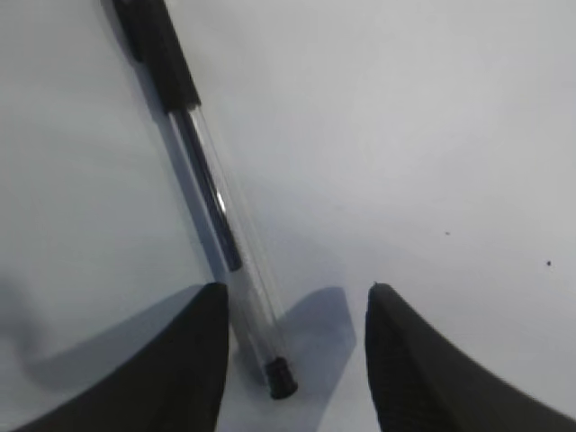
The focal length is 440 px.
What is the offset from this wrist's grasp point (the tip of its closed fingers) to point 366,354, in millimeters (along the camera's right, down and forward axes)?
(18, 8, -5)

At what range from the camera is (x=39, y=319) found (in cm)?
11.5

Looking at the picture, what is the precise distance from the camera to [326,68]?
0.425ft

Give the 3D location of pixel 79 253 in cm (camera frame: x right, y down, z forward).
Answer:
(-5.5, 1.4, 11.6)

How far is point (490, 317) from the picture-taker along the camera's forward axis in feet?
0.459

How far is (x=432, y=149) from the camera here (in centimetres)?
13.6

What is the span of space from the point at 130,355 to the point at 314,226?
0.060 meters

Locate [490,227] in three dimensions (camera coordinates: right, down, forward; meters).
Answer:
(0.063, 0.008, 0.140)

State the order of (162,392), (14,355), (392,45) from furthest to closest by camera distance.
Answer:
(392,45)
(14,355)
(162,392)

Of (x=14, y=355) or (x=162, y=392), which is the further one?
(x=14, y=355)

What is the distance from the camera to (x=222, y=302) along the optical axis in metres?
0.110

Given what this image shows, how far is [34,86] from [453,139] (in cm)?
11.9

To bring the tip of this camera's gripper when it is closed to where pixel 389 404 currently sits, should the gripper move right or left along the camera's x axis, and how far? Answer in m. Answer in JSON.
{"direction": "right", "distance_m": 0.020}

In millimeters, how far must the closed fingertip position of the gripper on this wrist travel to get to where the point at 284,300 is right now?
8

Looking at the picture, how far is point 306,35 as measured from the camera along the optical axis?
0.421ft

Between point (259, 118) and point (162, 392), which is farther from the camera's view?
point (259, 118)

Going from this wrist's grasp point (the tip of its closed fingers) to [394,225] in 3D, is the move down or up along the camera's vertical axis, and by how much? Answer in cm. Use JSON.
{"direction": "up", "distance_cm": 2.4}

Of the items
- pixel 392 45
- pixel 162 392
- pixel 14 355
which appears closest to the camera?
pixel 162 392

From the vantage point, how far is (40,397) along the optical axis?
115mm

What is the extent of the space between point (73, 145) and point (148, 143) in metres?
0.019

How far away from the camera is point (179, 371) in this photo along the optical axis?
7.8 centimetres

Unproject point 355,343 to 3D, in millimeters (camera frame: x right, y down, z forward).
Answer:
(20, 42, 131)

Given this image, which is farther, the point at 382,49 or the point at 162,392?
the point at 382,49

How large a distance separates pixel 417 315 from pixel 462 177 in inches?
2.22

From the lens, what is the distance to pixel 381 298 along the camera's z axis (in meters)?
0.107

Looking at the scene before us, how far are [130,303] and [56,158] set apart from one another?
0.042 metres

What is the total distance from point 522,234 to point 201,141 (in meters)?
0.104
